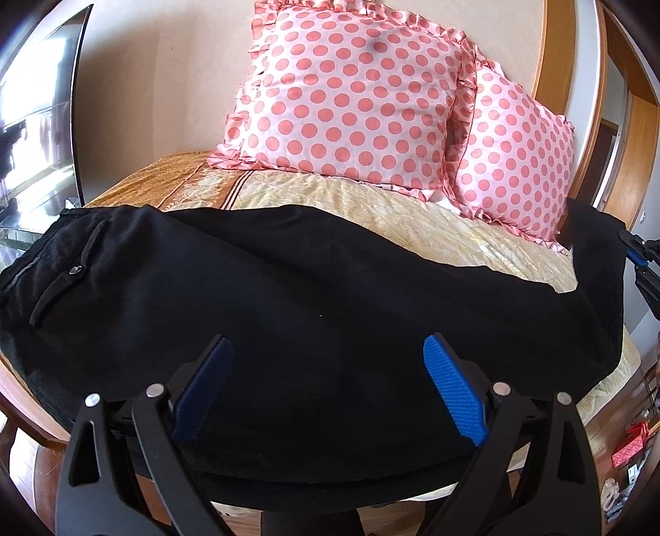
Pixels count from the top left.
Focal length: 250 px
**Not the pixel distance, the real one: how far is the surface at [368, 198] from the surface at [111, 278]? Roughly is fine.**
About 38 cm.

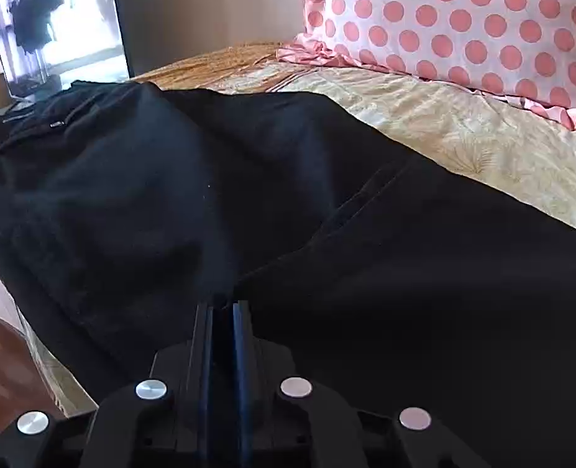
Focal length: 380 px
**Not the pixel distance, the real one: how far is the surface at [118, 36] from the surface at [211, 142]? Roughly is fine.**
About 71 cm.

